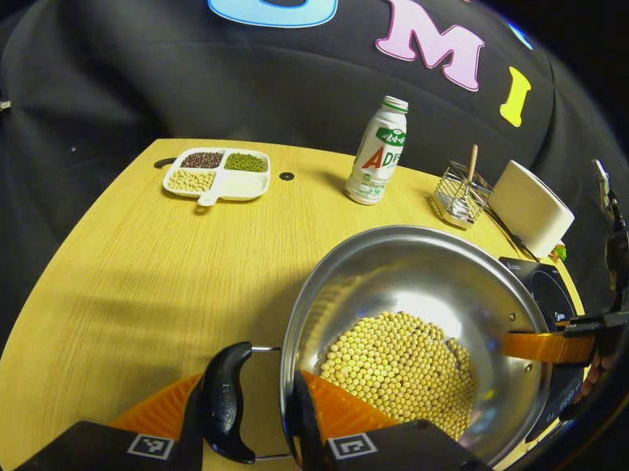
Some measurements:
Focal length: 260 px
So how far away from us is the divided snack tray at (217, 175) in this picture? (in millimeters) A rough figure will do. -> Looking through the camera, the divided snack tray at (217, 175) is about 366 millimeters away.
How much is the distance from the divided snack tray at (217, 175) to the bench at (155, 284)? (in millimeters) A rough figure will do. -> The real-world distance between the divided snack tray at (217, 175) and the bench at (155, 284) is approximately 220 millimeters.
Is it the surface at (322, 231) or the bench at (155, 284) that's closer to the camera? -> Between the surface at (322, 231) and the bench at (155, 284), the one that comes first in depth is the bench at (155, 284).
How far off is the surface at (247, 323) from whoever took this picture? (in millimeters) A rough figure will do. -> As far as I can tell, the surface at (247, 323) is 217 millimeters from the camera.
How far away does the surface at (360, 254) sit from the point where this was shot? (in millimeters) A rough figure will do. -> Relative to the camera, the surface at (360, 254) sits at a depth of 203 millimeters.
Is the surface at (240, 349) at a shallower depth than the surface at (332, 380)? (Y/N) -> Y
